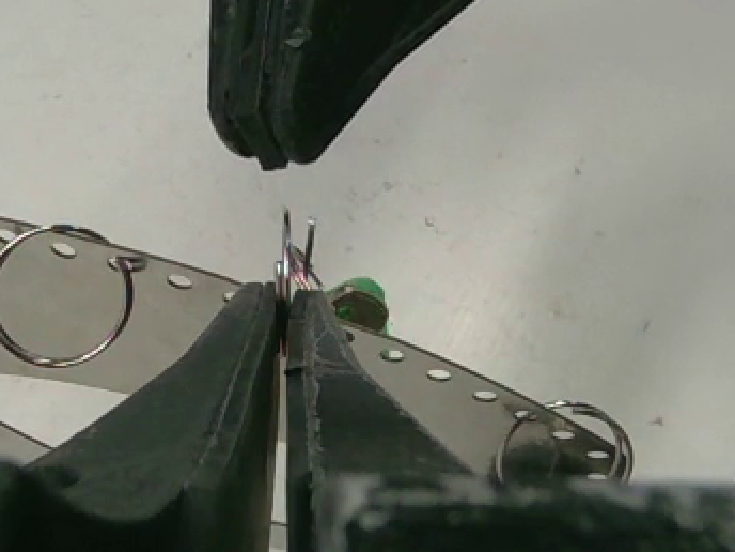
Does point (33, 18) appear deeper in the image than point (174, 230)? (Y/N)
Y
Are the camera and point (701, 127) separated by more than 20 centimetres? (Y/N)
Y
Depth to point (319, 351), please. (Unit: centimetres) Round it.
Close to 11 centimetres.
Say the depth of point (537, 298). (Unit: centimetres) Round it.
47 centimetres or so.
